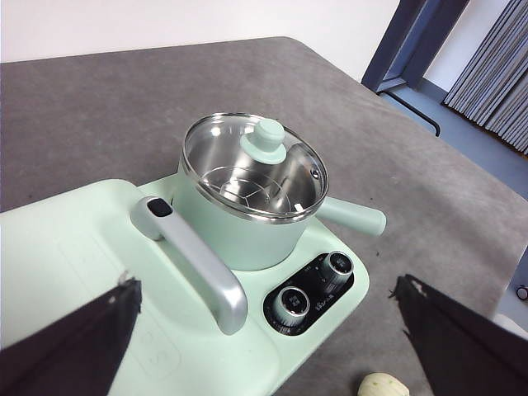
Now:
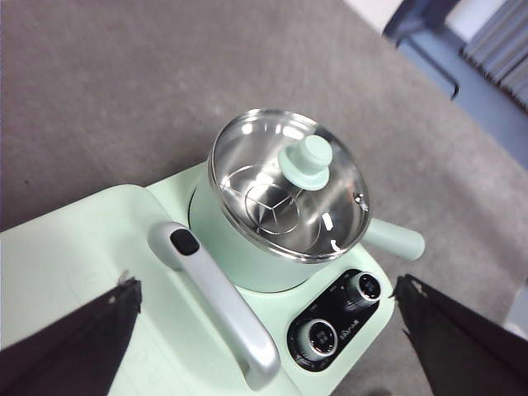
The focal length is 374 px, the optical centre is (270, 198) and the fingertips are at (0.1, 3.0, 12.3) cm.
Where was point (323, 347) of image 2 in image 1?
[296, 309]
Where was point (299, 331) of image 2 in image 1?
[274, 298]
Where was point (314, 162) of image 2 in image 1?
[269, 137]
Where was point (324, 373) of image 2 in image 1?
[300, 337]
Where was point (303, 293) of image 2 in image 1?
[279, 271]
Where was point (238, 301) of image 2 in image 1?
[208, 252]
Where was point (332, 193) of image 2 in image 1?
[293, 174]
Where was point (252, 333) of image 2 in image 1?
[221, 277]
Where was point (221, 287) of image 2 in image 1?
[193, 240]
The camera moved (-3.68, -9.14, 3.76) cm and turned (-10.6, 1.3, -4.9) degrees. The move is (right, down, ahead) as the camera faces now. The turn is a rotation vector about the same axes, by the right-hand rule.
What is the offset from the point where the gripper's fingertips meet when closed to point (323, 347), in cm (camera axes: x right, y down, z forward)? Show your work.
Match in image 1: (296, 309)
Lens distortion: small
Without the rotation = (296, 309) rotated by (10.6, -1.3, 4.9) degrees = (280, 238)
Shift in y = 238 - 347 = -109 px
Pixels from centre = 238 - 198 = 40 px
Depth = (focal length × move down - pixels from centre × move ahead) / shift = (374 × (-9.14) - 40 × 3.76) / (-109) = (-3418.36 - 150.4) / (-109) = -3568.76 / (-109) = 32.7 cm
Right of the camera = (x - centre x) × depth / focal length = (323 - 270) × 32.7 / 374 = 4.6 cm
Down from the camera = (y - centre y) × depth / focal length = (347 - 198) × 32.7 / 374 = 13.0 cm
Offset = (right, down, depth) - fingertips = (4.6, 13.0, 32.7) - (0.1, 3.0, 12.3) = (4.5, 10.0, 20.4) cm
Between the fingers? no
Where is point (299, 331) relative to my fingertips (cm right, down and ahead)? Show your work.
Match in image 1: (274, 298)
Lens distortion: small
Without the rotation = (274, 298) rotated by (10.6, -1.3, 4.9) degrees = (260, 226)
Shift in y = 226 - 331 = -105 px
Pixels from centre = 226 - 198 = 28 px
Depth = (focal length × move down - pixels from centre × move ahead) / shift = (374 × (-9.14) - 28 × 3.76) / (-105) = (-3418.36 - 105.28) / (-105) = -3523.64 / (-105) = 33.6 cm
Right of the camera = (x - centre x) × depth / focal length = (299 - 270) × 33.6 / 374 = 2.6 cm
Down from the camera = (y - centre y) × depth / focal length = (331 - 198) × 33.6 / 374 = 11.9 cm
Offset = (right, down, depth) - fingertips = (2.6, 11.9, 33.6) - (0.1, 3.0, 12.3) = (2.5, 8.9, 21.3) cm
Between the fingers? no
